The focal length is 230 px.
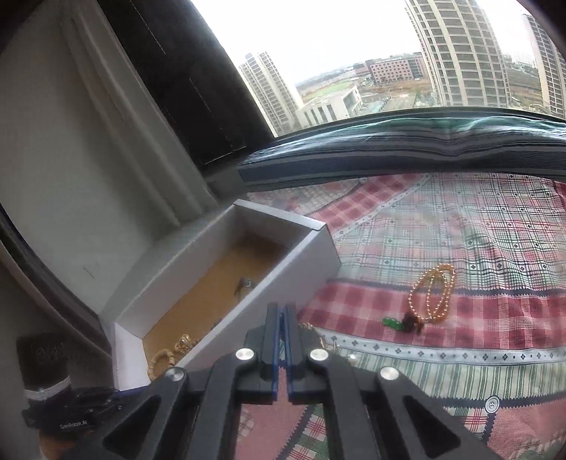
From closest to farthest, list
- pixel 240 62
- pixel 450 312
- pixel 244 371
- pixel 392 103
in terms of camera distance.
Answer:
pixel 244 371 < pixel 450 312 < pixel 392 103 < pixel 240 62

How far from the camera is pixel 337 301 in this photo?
35.1 centimetres

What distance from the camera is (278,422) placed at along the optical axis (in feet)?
0.761

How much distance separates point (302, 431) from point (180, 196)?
938 millimetres

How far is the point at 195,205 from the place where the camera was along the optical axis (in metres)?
0.937

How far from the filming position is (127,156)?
0.777 meters

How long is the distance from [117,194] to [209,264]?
2.439 feet

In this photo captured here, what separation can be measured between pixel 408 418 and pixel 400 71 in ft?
2.464

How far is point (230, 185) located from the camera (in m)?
0.930

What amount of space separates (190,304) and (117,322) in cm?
21.6

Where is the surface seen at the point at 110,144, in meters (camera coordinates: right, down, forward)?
(-0.846, -0.443, 0.832)

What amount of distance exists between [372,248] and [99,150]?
1206mm

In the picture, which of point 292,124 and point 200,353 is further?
point 292,124

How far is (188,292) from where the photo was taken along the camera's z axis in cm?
54.8

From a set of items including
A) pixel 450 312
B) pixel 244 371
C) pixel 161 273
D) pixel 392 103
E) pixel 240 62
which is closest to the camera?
pixel 244 371

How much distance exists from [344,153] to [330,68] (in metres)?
0.305

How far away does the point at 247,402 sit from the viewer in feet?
0.210

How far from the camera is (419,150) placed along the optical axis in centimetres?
47.3

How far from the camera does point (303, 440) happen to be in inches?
7.79

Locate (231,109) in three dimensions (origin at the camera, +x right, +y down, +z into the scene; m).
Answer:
(-0.205, -0.490, 0.811)

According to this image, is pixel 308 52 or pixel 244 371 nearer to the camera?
pixel 244 371

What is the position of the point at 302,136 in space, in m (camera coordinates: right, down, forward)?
(0.067, -0.317, 0.724)

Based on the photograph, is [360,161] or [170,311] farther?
[360,161]
